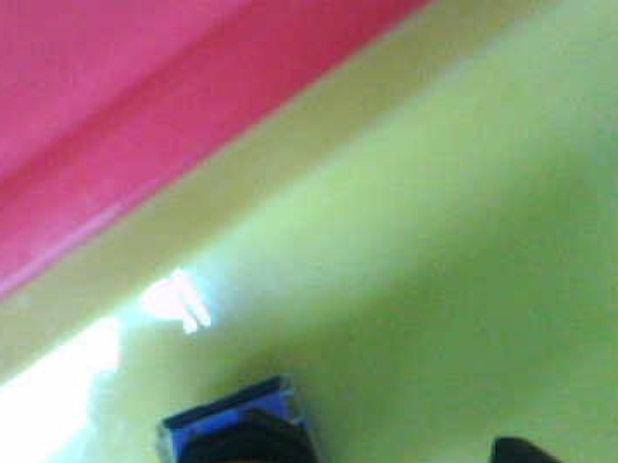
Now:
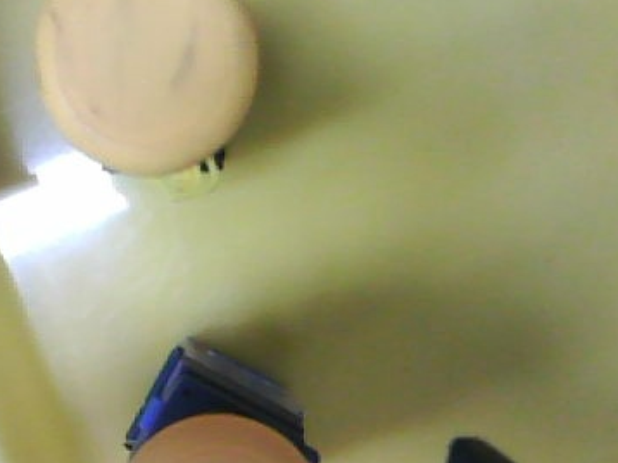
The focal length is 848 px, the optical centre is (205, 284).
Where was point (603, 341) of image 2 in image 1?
out of view
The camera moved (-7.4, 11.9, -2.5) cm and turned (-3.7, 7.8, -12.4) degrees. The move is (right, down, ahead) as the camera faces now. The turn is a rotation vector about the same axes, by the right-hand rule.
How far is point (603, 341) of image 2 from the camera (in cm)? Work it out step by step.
In image 1: out of view, so can't triangulate
Depth by eye ≈ 22.7 cm
